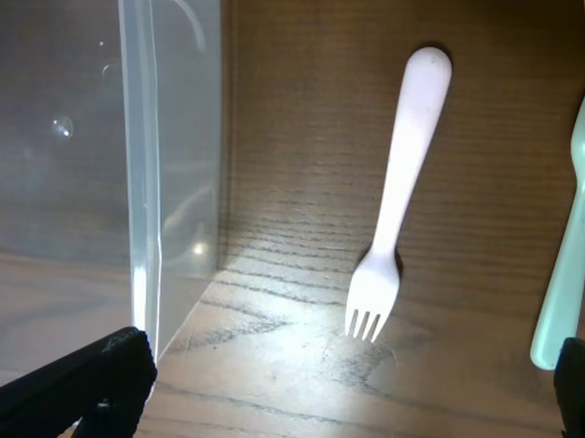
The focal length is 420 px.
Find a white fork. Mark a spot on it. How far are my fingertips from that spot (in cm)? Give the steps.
Where the fingertips would meet: pixel (347, 368), depth ≈ 9.5 cm
White fork: pixel (373, 288), depth ≈ 22.4 cm
Ahead = object depth − fingertip depth = 22.4 − 9.5 = 12.9 cm
Right of the fingertips ≈ 1.4 cm
Down from the fingertips ≈ 0.5 cm
Straight-line distance = √(ahead² + right² + down²) = √(12.9² + 1.4² + 0.5²) = 13.0 cm
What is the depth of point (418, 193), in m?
0.22
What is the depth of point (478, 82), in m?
0.20
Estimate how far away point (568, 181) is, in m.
0.21
